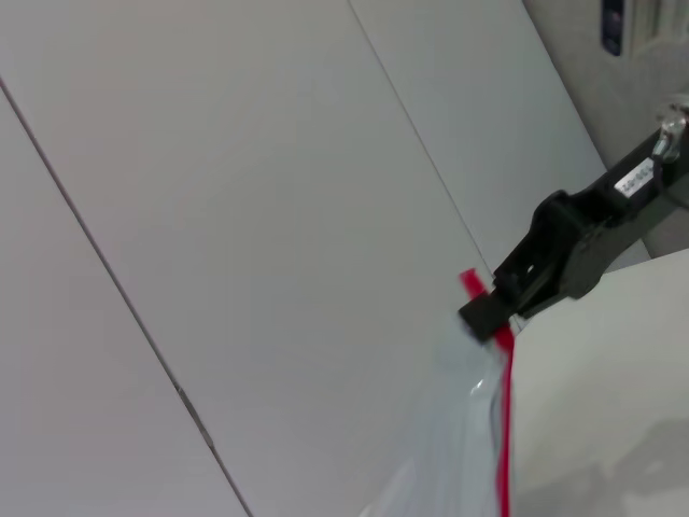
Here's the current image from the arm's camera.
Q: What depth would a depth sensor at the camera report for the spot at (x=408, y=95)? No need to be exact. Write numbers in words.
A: seventy-one centimetres
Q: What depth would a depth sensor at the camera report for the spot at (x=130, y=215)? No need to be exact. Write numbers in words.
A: forty-five centimetres
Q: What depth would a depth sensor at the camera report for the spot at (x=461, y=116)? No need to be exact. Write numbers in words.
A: seventy-seven centimetres
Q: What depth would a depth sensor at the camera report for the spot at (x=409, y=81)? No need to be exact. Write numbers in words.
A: seventy-one centimetres
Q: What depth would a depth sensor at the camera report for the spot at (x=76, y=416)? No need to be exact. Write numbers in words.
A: forty centimetres
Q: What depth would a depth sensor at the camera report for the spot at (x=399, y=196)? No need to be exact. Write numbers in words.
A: sixty-six centimetres
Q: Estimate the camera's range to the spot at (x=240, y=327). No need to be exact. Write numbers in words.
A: forty-nine centimetres
